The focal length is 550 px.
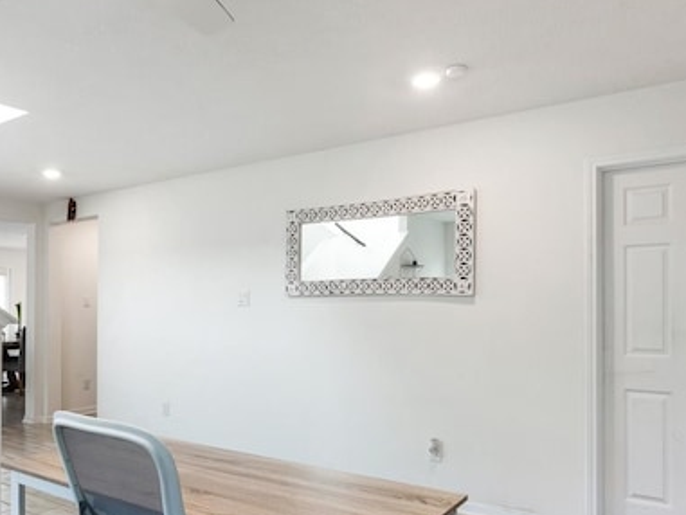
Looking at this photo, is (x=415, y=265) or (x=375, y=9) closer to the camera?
(x=375, y=9)

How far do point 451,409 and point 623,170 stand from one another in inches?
62.8

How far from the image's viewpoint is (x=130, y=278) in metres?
4.84

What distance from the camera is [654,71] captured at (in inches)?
111

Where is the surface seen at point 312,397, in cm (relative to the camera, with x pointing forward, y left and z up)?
(380, 23, -99)

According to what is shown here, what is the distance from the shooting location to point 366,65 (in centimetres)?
264

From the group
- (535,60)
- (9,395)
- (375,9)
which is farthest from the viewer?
(9,395)

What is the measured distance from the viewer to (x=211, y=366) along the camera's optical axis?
14.0 feet

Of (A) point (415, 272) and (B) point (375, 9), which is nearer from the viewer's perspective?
(B) point (375, 9)

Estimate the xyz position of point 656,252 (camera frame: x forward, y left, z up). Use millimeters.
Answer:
(3023, -1575, 6)

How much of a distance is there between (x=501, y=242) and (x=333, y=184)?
1201mm

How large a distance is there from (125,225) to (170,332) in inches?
44.5

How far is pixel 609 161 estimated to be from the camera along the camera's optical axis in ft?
10.1

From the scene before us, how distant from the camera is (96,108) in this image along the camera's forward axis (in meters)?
3.05

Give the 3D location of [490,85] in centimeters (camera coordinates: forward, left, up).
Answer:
(291, -71, 83)

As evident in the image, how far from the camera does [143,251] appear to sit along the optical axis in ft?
15.7

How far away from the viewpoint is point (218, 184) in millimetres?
4398

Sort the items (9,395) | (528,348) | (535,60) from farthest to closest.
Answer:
(9,395)
(528,348)
(535,60)

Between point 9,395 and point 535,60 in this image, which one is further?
point 9,395

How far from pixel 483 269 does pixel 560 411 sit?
884 mm

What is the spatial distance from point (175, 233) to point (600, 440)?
3.40 meters

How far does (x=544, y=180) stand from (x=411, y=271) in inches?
35.1

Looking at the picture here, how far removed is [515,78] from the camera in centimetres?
283
